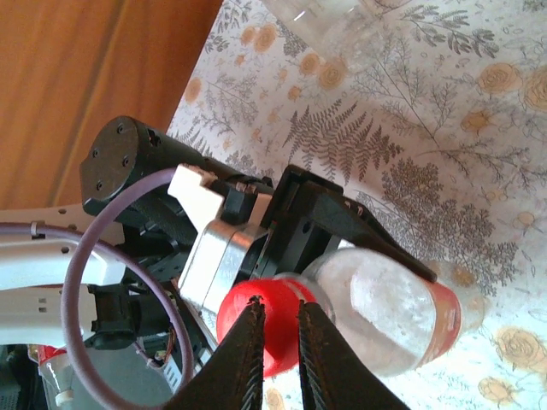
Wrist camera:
> Guess how far the point at 73,347 is from the lens. Give it in inches. No need to be exact. Write numbers in words.
Six inches.
> i need the depth for the point at 467,148
Give it in inches. No need to be exact. Write numbers in words.
Eleven inches.
> Calculate the distance from the point at 93,13 to the point at 337,44. Give it in inches. No need to be exact. Write numbers in words.
Sixteen inches.
> Which is closer: the point at 145,274, the point at 337,44?
The point at 145,274.
